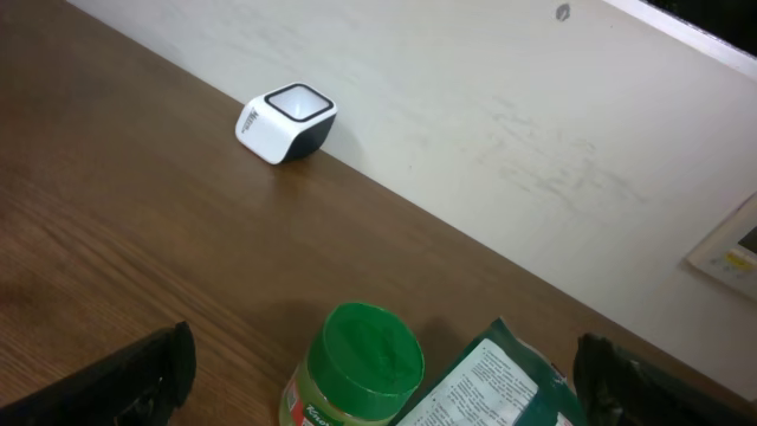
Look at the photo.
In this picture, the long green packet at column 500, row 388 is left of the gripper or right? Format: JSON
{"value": "right"}

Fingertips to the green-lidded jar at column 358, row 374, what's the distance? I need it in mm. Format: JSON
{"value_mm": 118}

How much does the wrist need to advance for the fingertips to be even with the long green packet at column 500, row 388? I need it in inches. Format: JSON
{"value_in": 4.9}

